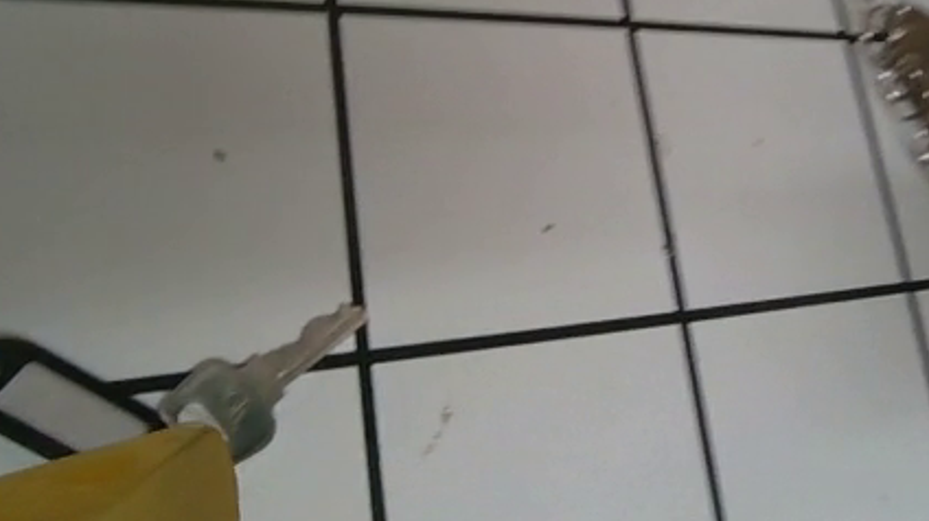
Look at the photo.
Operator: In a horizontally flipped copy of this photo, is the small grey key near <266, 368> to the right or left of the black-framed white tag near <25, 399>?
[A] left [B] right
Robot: A
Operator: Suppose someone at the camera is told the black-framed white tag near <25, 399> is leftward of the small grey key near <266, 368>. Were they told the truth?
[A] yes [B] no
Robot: A
